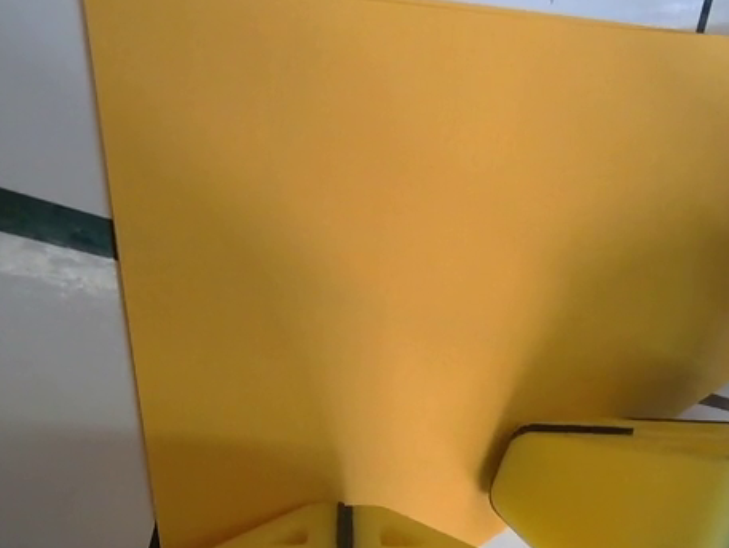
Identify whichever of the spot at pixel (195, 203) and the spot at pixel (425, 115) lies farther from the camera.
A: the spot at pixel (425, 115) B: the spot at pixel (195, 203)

A

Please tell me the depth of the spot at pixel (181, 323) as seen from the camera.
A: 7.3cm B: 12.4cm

A

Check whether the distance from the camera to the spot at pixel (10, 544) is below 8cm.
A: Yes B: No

A

